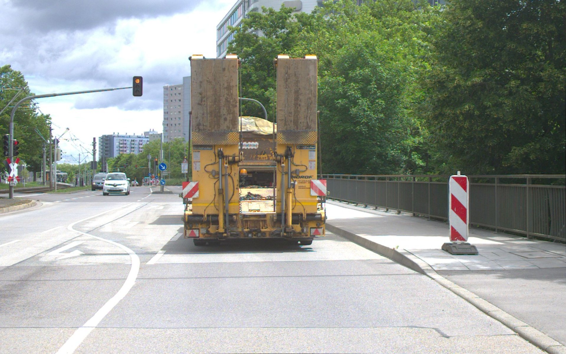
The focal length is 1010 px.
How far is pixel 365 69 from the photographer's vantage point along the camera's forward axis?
178 ft

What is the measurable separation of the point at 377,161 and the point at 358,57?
5942mm

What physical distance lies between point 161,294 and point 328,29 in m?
59.7

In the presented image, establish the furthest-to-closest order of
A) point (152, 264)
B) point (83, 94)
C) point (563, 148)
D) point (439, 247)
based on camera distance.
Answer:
point (83, 94)
point (563, 148)
point (439, 247)
point (152, 264)

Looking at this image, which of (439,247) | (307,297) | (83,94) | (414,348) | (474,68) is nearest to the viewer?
(414,348)

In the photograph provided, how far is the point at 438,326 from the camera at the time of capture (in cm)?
974

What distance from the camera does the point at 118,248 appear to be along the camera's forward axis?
19859 millimetres

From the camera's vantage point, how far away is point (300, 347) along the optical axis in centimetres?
861

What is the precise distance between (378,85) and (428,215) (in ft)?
85.1

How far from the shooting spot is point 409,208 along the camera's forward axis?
30995 mm

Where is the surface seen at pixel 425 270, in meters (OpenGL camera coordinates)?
(2.05, -1.37, -14.36)

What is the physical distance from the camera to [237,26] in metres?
73.4

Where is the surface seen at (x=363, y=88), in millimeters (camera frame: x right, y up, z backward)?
(4287, 4391, -52364)

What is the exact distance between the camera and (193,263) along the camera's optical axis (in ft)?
52.8

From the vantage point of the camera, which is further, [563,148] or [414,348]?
[563,148]

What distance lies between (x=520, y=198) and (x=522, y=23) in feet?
15.8

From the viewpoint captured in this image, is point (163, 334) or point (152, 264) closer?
point (163, 334)

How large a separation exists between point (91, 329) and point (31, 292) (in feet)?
10.7

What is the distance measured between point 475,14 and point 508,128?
310 cm

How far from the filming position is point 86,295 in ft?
39.6

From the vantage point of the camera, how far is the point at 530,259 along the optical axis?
15.3 meters

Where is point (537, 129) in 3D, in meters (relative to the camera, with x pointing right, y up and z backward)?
(6.37, 1.10, -25.14)

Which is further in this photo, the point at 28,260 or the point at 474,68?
the point at 474,68
